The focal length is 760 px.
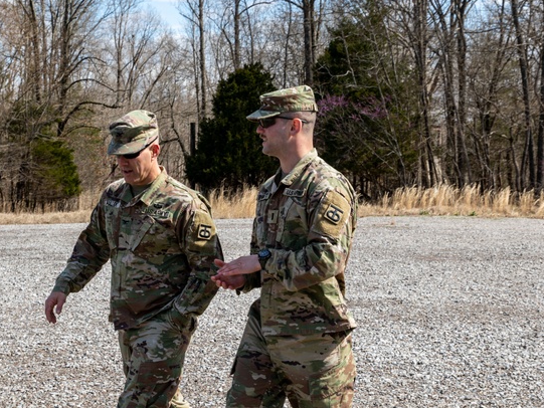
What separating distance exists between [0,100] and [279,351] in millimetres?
33236

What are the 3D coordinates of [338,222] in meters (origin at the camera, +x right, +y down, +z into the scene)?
(0.24, 0.07, 2.88)

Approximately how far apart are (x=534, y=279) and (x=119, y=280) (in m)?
8.47

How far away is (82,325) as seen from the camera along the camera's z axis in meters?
7.56

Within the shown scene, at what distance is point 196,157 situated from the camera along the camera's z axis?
3140cm

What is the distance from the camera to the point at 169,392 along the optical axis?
3205mm

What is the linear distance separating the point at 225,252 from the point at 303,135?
10077 millimetres

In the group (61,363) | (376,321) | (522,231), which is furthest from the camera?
(522,231)

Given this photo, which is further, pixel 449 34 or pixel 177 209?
pixel 449 34

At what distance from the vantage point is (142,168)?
331cm

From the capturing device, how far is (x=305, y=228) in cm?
294

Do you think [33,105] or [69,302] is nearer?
[69,302]

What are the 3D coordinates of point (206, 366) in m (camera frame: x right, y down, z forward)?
(-0.52, 1.30, 6.08)

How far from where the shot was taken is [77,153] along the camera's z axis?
3654cm

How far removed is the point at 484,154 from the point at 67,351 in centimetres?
2887

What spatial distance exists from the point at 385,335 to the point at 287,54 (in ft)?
123

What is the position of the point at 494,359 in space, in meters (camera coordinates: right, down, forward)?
(1.82, 1.28, 6.47)

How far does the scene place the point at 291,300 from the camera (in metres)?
2.95

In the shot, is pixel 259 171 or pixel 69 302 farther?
pixel 259 171

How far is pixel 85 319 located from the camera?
784 cm

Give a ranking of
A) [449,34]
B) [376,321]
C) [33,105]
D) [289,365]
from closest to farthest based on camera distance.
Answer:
1. [289,365]
2. [376,321]
3. [449,34]
4. [33,105]

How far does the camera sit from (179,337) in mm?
3231

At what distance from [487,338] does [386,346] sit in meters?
1.03
